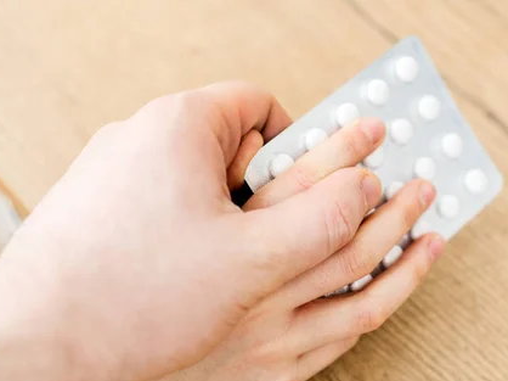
direct distance the blister pack of pills seen at (x=404, y=145)–pixel (x=433, y=324) (mm) ... 68
depth of the blister pack of pills (mm) ... 409
spatial distance pixel (x=58, y=140) to pixel (x=449, y=330) (mm) ... 177
camera depth of pixel (x=433, y=324) (mm) ... 406
camera depth of pixel (x=449, y=330) (mm) ... 404
pixel (x=58, y=140) depth value (mm) ... 445
pixel (x=345, y=97) distance to camera (mm) ... 402
